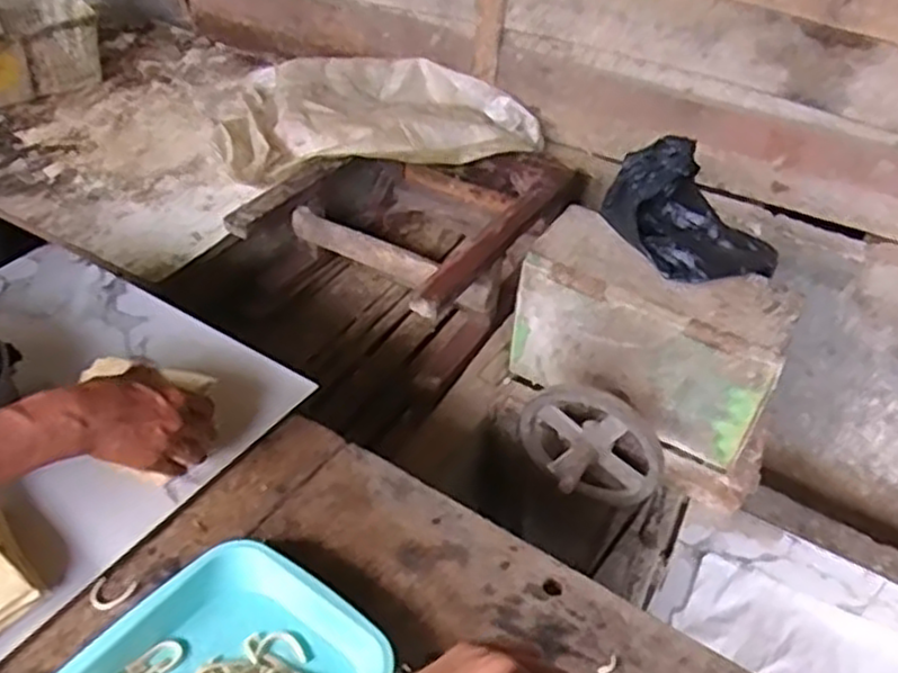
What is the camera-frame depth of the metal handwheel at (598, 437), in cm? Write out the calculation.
Edges: (520, 443), (660, 443)
Physical size across the view ≈ 18.1 cm
Size in the image = 660 - 520 = 140 px
Focal length ≈ 810 px
Depth = focal length · physical size / size in the image = 810 · 18.1 / 140 = 104.7 cm
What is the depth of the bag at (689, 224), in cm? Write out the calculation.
Edges: (664, 135), (768, 277)
Physical size across the view ≈ 23.2 cm
Size in the image = √((768 - 664)² + (277 - 135)²) = 176 px
Depth = focal length · physical size / size in the image = 810 · 23.2 / 176 = 106.8 cm
